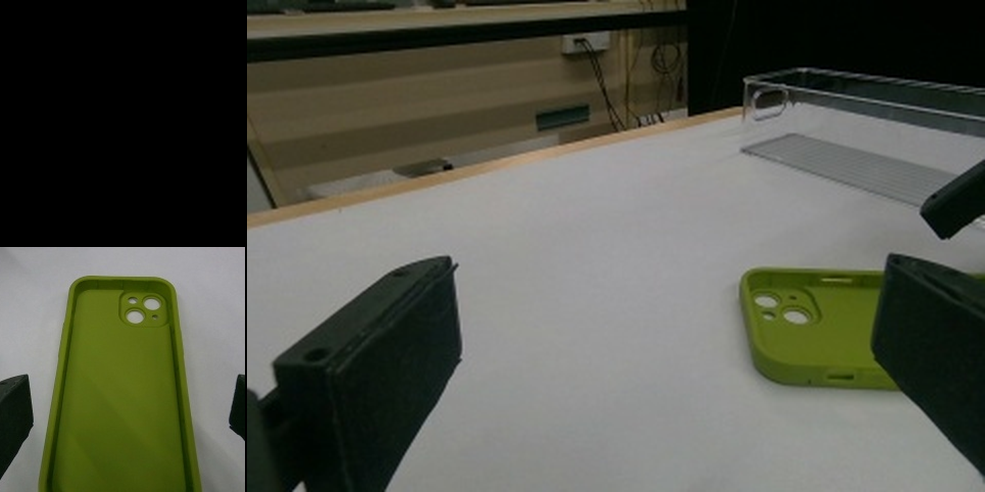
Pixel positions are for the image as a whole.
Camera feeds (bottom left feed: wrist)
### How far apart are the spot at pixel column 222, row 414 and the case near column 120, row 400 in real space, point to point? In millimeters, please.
~60 millimeters

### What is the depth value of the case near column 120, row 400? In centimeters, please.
Estimated at 13.1 centimeters.

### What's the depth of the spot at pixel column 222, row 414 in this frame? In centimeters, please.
I'd say 13.1 centimeters.

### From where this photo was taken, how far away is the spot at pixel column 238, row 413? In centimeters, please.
Maybe 9.3 centimeters.

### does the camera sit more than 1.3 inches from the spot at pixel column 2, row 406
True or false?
True.

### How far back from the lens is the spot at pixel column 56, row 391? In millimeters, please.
I'd say 126 millimeters.

